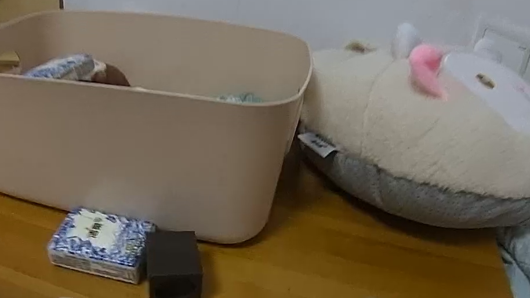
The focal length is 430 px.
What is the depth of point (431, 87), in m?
0.28
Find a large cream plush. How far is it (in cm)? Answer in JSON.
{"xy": [431, 148], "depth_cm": 28.1}
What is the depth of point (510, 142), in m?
0.27
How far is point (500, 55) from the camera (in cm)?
39.5
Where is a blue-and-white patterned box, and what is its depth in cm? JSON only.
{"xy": [97, 242], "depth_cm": 27.3}
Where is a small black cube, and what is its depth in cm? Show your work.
Pixel: (174, 261)
Opposite edges: (147, 270), (201, 268)
Size in pixels = sqrt((201 - 147)^2 + (270 - 268)^2) = 54 px
Real size ≈ 3.2 cm
Depth = focal length * real size / size in pixels = 430 * 3.2 / 54 = 25.5 cm
